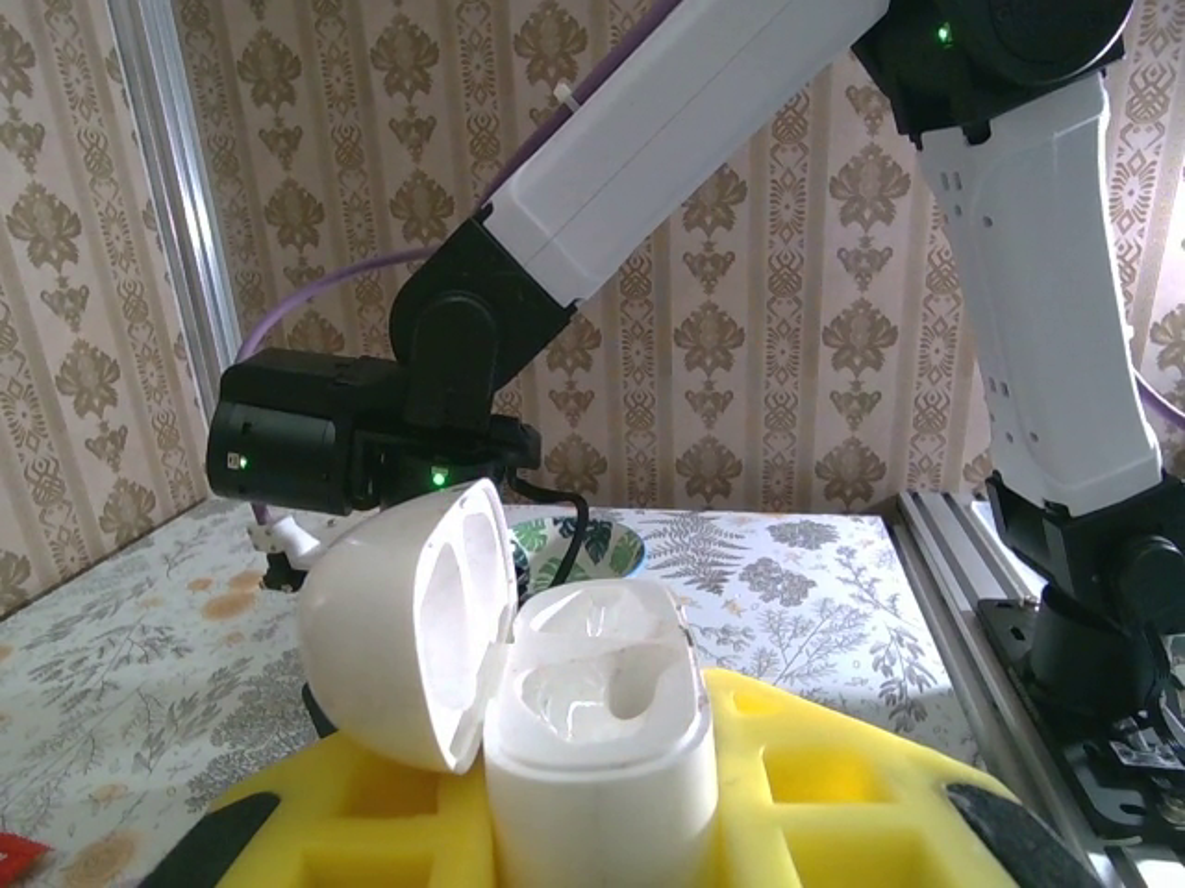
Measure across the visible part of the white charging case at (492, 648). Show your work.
Real size ~ 4.1 cm
Endpoints: (359, 526), (709, 848)
Apparent size = sqrt((709 - 359)**2 + (848 - 526)**2) = 476 px
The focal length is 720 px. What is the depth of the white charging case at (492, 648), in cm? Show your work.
Distance from the camera = focal length * real size / apparent size = 720 * 4.1 / 476 = 6.2 cm
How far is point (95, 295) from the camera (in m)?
0.665
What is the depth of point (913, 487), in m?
0.713
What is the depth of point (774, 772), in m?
0.068
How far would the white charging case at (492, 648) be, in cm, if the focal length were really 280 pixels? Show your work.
Distance from the camera = focal length * real size / apparent size = 280 * 4.1 / 476 = 2.4 cm
